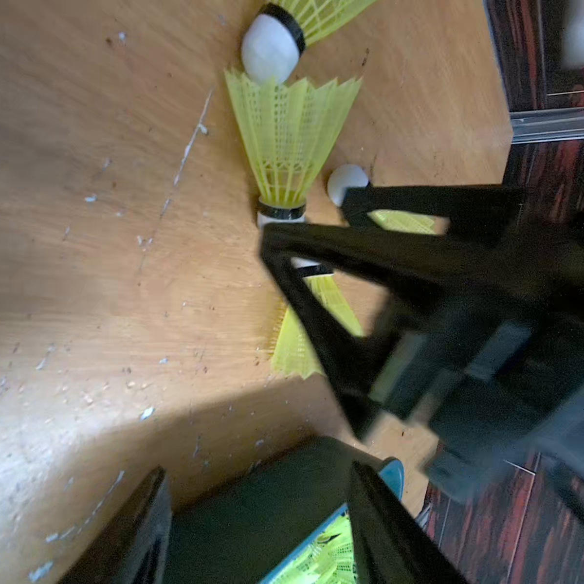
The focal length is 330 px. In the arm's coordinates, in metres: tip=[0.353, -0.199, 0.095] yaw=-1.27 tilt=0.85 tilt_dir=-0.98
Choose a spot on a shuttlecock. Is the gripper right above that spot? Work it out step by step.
Shuttlecock: at (292, 23)
Spot straight below the gripper: (115, 378)
Offset right in the picture ≈ 0.082 m
Offset up in the picture ≈ 0.147 m
Picture right, in the arm's axes = (cos(yaw), sin(yaw)) = (cos(-1.27), sin(-1.27)) = (0.296, -0.955)
Picture up, in the arm's axes = (-sin(yaw), cos(yaw)) = (0.955, 0.296)
Move = offset right · picture right + offset up · picture up = 0.082 · (0.296, -0.955) + 0.147 · (0.955, 0.296) = (0.165, -0.035) m
Target = tip + move = (0.353, -0.199) + (0.165, -0.035) = (0.518, -0.234) m
Length of the move = √(0.165² + (-0.035)²) = 0.169 m
Lined up (within 0.02 m)? 0.169 ≥ 0.02, so no
